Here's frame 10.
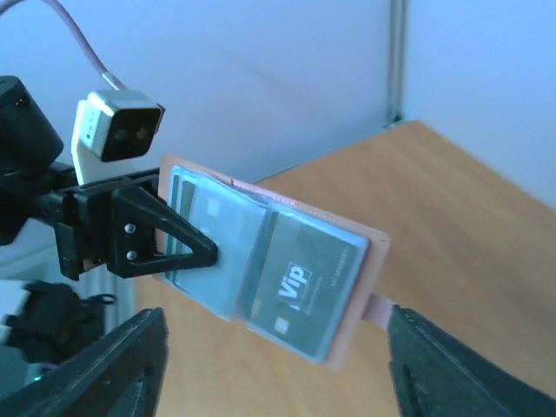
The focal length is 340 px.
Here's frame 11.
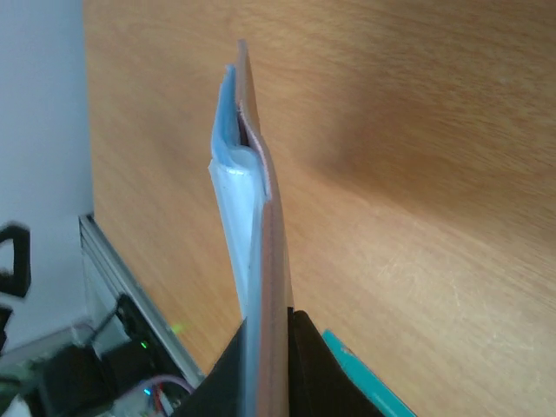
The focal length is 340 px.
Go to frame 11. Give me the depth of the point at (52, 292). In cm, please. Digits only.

70.7

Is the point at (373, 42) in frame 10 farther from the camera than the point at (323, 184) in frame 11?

Yes

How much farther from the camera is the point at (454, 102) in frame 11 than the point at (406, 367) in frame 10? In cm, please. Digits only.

6.5

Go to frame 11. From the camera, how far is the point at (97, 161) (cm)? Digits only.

51.8

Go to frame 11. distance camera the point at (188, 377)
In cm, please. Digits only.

42.4

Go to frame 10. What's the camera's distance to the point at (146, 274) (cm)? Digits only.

24.1

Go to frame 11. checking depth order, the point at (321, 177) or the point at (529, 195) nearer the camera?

point at (529, 195)

